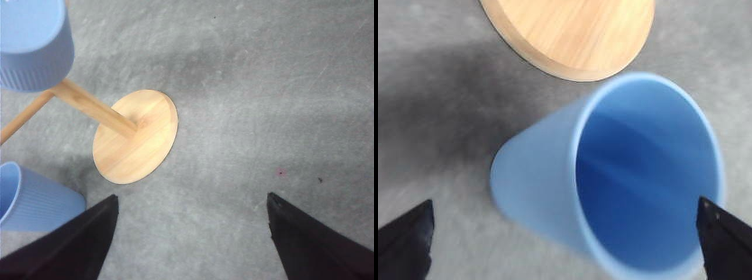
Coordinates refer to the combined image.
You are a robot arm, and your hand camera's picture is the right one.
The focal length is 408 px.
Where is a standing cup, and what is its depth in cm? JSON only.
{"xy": [628, 177], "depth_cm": 23.1}
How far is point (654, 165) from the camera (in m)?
0.215
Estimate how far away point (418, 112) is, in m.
0.228
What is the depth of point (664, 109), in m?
0.195
